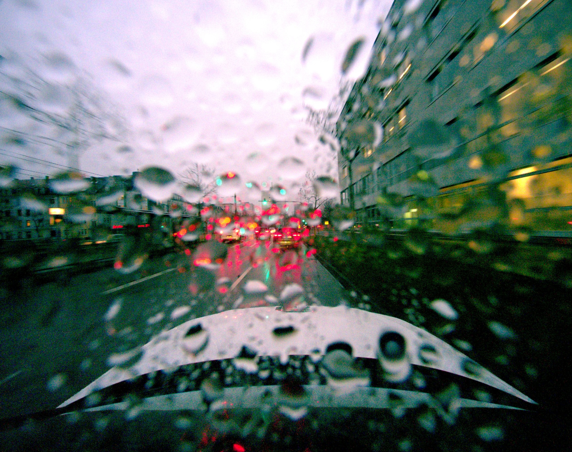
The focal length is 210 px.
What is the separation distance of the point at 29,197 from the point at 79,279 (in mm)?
89975

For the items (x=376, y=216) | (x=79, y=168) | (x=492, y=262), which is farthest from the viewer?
(x=376, y=216)

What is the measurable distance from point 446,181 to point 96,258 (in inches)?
725

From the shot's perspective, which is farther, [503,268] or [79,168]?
[79,168]

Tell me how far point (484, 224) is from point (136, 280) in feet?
49.4

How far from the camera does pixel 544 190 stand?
9697 millimetres

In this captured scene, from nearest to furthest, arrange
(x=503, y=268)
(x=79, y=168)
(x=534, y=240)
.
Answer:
(x=503, y=268) → (x=534, y=240) → (x=79, y=168)

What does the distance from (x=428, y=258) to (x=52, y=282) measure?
11424 millimetres

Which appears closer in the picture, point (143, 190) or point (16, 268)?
point (16, 268)

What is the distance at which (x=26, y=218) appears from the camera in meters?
63.0

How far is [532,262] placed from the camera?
4898 mm

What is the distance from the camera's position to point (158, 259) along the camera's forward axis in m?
11.0

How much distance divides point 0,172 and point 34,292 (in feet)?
186

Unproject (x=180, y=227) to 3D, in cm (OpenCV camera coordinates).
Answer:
(-880, 19, 1722)

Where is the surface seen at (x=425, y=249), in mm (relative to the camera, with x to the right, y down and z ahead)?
(5149, 939, 8147)

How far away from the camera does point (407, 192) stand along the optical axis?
1666 centimetres

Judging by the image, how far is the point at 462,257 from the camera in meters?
6.04

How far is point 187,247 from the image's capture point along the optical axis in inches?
646

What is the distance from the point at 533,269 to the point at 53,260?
13.6 meters

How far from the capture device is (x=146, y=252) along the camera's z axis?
13.0m

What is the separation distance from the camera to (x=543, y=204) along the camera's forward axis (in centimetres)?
812

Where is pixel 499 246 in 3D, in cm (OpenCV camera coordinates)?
(740, 76, 757)

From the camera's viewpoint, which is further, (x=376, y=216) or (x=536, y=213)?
(x=376, y=216)
